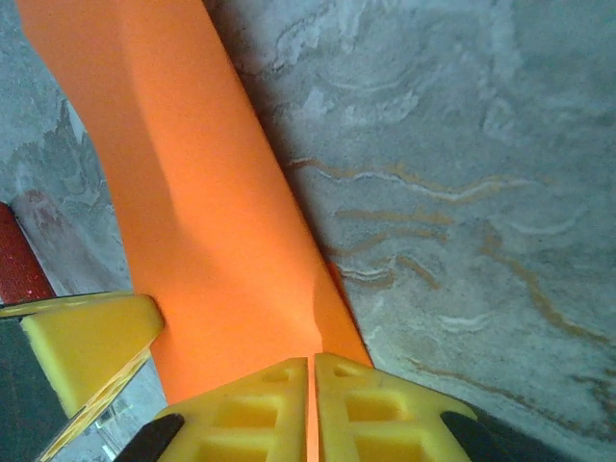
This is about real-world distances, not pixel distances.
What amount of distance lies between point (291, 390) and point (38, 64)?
0.190m

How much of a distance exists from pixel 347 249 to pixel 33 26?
0.158 m

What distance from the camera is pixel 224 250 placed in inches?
3.74

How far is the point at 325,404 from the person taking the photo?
0.066 meters

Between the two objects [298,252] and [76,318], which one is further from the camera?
[76,318]

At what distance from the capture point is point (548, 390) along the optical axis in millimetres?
55

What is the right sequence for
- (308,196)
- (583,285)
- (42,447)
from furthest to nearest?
(42,447) > (308,196) > (583,285)

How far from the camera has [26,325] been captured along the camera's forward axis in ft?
0.372

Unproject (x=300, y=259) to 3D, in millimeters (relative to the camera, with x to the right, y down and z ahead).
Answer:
(-2, 6, 79)

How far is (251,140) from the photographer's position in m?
0.078

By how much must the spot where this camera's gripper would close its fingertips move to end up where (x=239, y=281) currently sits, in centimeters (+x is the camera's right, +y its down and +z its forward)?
(-1.9, -2.3, 0.2)

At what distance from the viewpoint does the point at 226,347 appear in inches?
4.39

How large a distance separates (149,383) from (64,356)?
13.6cm

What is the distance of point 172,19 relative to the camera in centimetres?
8.0

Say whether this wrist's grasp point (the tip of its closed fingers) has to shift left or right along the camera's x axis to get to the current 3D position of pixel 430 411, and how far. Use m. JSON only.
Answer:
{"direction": "right", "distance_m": 0.020}

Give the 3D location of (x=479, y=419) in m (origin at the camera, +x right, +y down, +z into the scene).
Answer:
(0.030, 0.033, 0.066)

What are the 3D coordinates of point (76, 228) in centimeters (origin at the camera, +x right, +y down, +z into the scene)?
(-14.3, -0.2, 22.9)

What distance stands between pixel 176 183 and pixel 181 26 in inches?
1.48

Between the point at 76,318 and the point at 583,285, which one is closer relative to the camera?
the point at 583,285

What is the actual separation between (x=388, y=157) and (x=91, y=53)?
0.103 m

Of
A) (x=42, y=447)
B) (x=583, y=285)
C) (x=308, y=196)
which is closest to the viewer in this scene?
(x=583, y=285)

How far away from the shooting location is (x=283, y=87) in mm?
71

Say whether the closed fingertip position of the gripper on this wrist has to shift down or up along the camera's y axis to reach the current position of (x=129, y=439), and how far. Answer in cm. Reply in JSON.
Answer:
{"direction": "down", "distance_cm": 18.6}

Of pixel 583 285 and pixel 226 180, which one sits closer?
pixel 583 285

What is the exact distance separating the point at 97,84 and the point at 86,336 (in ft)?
0.266

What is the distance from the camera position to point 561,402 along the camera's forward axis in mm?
54

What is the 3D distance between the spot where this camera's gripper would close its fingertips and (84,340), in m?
0.079
